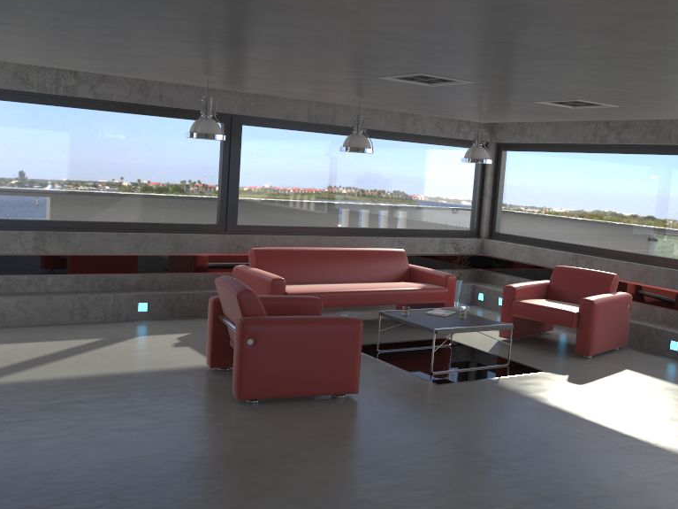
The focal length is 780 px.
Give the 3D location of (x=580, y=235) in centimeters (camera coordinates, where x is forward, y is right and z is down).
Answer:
(1069, 334, -27)

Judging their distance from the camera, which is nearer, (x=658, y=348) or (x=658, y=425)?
(x=658, y=425)

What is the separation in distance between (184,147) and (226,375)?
3.67 meters

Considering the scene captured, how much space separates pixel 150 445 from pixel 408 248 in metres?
6.75

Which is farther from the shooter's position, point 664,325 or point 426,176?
point 426,176

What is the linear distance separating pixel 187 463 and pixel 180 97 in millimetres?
5540

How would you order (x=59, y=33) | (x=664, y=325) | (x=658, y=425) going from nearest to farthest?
(x=59, y=33) → (x=658, y=425) → (x=664, y=325)

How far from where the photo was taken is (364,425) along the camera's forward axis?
581 centimetres

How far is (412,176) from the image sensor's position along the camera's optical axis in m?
11.4

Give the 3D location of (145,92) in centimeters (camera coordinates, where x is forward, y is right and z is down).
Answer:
(914, -222, -186)

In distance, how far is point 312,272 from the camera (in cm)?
957

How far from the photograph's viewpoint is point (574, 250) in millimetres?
10689

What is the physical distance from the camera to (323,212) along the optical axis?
35.3 feet

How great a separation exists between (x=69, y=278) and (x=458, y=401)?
4782 mm

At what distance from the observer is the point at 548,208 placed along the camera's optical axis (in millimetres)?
11196

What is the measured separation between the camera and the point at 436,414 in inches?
243

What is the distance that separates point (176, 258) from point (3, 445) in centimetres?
470

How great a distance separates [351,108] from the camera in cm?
1059

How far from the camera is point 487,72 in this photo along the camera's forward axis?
18.4ft

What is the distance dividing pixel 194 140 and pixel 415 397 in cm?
468

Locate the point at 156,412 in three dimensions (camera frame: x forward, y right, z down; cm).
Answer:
(585, -134, 116)

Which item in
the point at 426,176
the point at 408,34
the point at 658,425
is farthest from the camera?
the point at 426,176
